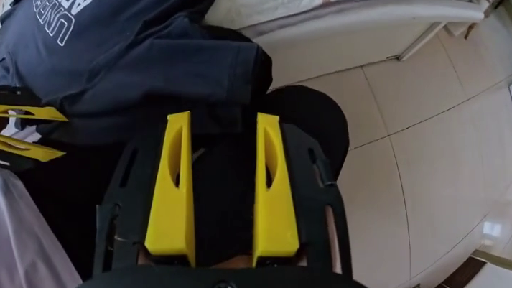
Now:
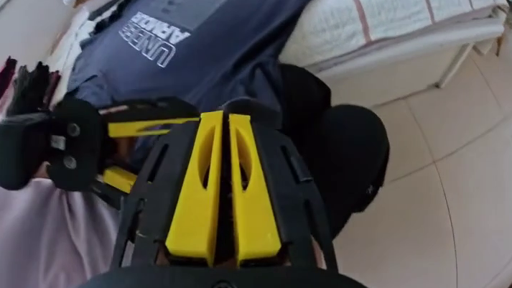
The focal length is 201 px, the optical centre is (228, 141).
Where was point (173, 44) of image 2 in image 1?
[73, 15]
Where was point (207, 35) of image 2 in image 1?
[112, 0]
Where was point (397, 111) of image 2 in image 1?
[352, 80]
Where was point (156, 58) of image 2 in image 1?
[56, 33]
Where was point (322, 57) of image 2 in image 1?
[263, 17]
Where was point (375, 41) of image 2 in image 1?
[336, 2]
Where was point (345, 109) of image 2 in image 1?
[286, 90]
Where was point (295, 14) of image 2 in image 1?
out of view
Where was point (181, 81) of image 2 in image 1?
[79, 59]
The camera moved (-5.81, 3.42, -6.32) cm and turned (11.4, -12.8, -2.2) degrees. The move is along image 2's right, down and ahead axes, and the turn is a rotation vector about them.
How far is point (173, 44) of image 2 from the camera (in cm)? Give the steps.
In image 1: (73, 15)
Lens distortion: too large to triangulate
Depth by eye ≈ 34.6 cm
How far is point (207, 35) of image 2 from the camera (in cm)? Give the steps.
In image 1: (112, 0)
Lens distortion: too large to triangulate
Depth by eye ≈ 32.1 cm
